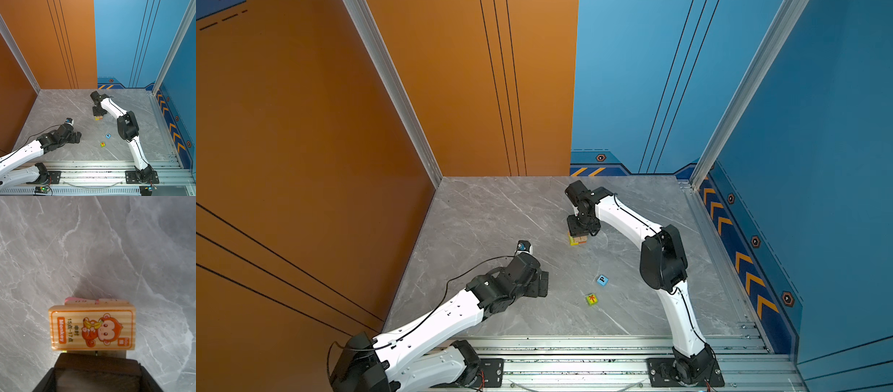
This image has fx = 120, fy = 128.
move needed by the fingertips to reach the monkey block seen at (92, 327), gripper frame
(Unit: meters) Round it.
left 0.00 / up 0.03 / forward 0.01
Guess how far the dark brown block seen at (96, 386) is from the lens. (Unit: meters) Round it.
0.08
